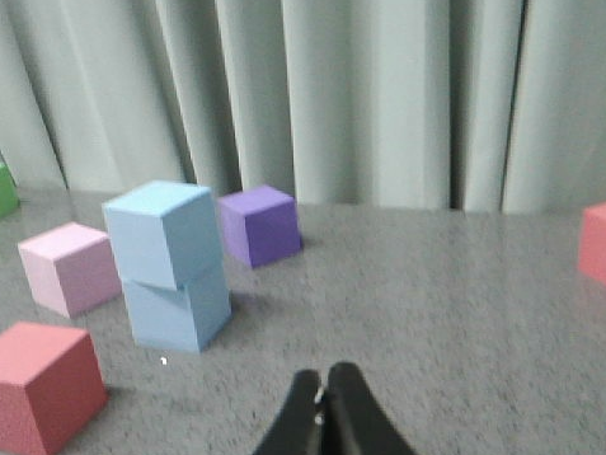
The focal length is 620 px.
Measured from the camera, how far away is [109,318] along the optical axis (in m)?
0.570

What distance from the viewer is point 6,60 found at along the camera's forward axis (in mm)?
865

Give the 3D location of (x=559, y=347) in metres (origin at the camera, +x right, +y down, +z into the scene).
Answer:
(0.193, 0.090, 0.465)

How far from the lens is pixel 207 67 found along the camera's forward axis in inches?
31.69

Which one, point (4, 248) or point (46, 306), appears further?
point (4, 248)

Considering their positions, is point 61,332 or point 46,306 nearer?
point 61,332

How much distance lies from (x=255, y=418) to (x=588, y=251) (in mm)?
330

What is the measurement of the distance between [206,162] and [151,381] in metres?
0.419

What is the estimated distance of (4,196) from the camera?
0.850 m

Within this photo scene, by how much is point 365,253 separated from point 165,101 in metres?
0.370

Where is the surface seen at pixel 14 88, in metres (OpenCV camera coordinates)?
(-0.393, -0.189, 0.878)

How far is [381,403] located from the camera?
42.5 centimetres

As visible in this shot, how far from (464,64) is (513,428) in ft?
1.396

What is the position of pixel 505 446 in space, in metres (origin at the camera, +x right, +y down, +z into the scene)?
(0.123, 0.134, 0.378)

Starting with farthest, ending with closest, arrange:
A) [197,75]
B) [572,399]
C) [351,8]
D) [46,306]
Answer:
[197,75], [351,8], [46,306], [572,399]

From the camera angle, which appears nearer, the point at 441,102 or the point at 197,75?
the point at 441,102

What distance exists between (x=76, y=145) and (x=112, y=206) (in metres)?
0.476

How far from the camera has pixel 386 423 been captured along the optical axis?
91mm

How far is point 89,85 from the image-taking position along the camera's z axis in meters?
0.831

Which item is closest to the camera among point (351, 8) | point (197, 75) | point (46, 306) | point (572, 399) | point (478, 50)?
point (572, 399)

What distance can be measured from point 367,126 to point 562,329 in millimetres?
363

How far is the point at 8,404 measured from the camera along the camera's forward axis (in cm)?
39.7

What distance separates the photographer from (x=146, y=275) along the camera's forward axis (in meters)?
0.485
